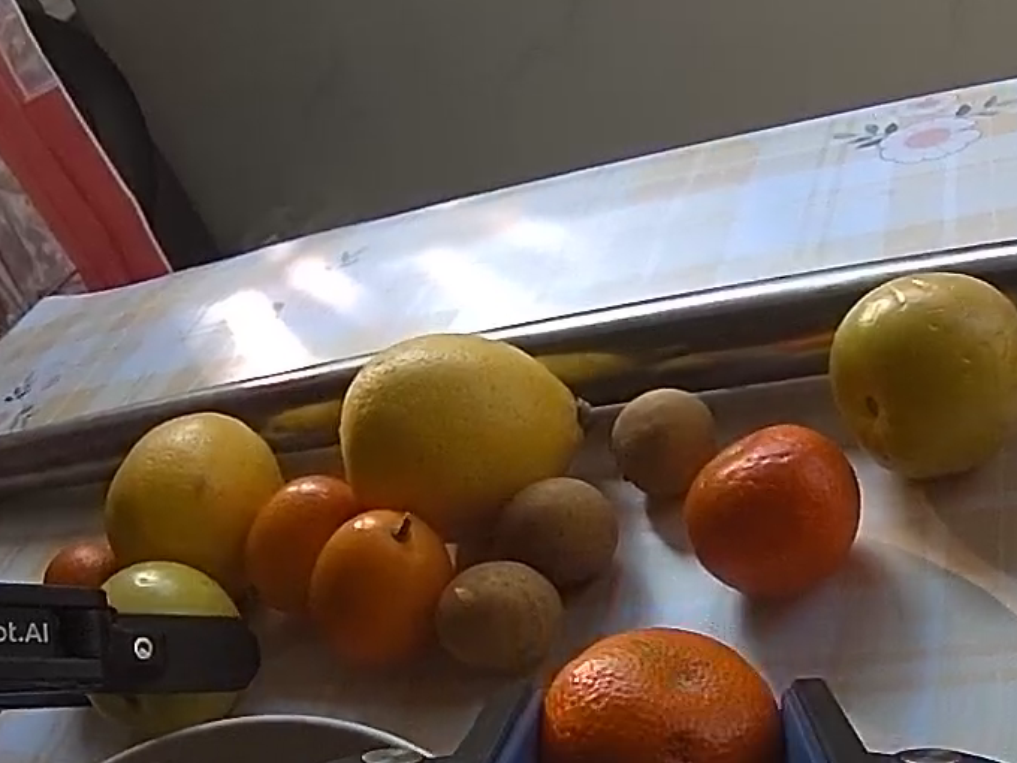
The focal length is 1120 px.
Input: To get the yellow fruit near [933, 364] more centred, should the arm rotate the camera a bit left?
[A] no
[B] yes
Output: A
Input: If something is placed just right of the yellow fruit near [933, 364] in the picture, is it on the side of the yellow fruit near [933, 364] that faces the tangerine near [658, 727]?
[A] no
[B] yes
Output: A
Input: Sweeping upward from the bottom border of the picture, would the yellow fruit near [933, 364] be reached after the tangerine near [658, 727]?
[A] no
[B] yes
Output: B
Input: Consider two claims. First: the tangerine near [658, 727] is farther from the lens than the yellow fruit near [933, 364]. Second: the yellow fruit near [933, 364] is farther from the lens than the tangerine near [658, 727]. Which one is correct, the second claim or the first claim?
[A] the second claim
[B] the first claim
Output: A
